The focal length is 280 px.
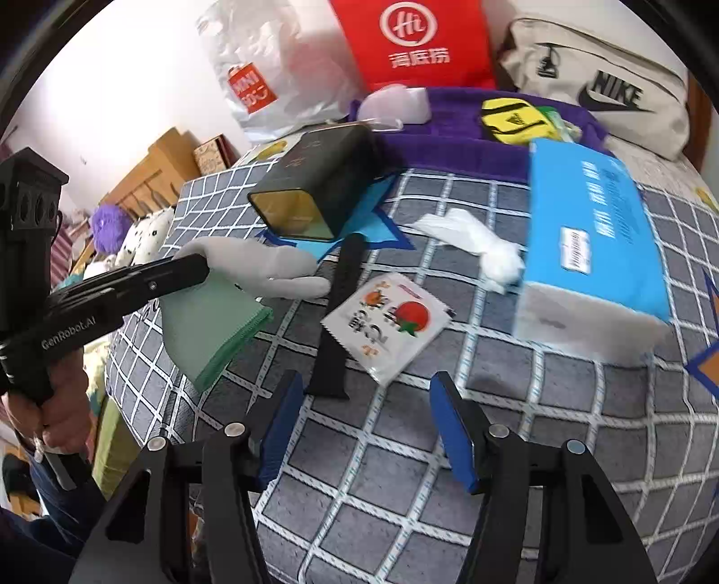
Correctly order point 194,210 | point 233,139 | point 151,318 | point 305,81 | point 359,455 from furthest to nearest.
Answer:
1. point 233,139
2. point 194,210
3. point 305,81
4. point 151,318
5. point 359,455

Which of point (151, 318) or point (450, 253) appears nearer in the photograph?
point (450, 253)

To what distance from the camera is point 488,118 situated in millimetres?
227

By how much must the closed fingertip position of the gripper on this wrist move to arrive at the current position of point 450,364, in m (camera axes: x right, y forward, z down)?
(0.048, 0.021, -0.003)

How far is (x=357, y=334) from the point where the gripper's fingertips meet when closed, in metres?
0.05

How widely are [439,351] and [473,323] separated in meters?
0.03

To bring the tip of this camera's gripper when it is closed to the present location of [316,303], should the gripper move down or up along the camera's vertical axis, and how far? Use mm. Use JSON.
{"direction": "up", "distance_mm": 38}

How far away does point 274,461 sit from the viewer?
0.227 ft

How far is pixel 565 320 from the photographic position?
11.0 centimetres

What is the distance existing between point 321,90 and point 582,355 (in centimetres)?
50.8

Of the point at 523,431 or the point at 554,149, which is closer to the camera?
the point at 523,431

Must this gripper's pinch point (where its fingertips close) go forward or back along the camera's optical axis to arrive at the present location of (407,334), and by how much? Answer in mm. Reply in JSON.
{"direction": "forward", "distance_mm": 37}

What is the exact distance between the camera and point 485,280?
17.4 centimetres

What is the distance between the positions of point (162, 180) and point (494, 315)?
1.20m

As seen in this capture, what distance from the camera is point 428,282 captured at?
18.5 cm

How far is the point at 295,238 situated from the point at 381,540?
10.02 inches

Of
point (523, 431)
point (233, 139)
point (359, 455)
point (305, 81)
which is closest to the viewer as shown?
point (523, 431)

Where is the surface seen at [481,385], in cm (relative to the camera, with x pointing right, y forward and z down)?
(6.4, 13.8, 4.4)

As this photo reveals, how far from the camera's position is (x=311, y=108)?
1.275 feet

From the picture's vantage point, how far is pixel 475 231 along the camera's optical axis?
179mm

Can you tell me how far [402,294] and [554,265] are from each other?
0.10 metres

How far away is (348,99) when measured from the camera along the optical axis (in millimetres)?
400

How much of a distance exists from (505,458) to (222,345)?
15.6cm

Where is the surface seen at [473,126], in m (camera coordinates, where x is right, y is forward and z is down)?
(0.142, 0.286, -0.235)

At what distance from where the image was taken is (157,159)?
26.42 inches

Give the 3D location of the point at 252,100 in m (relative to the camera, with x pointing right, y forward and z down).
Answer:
(-0.201, 0.363, -0.366)

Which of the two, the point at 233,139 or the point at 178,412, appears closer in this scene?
the point at 178,412
